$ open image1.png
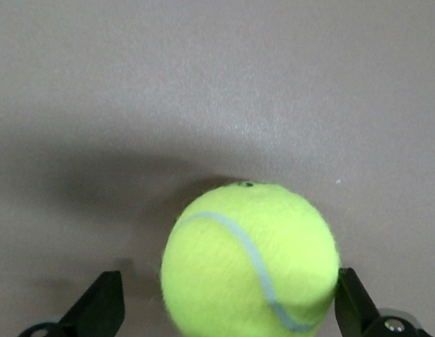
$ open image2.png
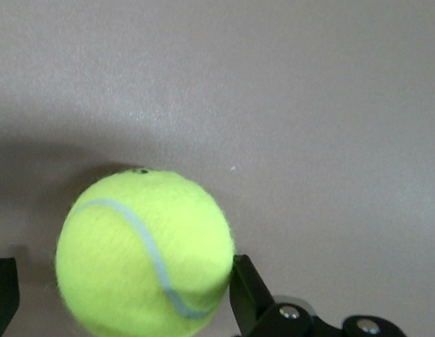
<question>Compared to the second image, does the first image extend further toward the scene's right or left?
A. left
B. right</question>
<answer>A</answer>
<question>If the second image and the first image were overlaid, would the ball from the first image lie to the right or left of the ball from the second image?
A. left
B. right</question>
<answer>B</answer>
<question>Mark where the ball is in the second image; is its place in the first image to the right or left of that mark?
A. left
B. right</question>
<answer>B</answer>
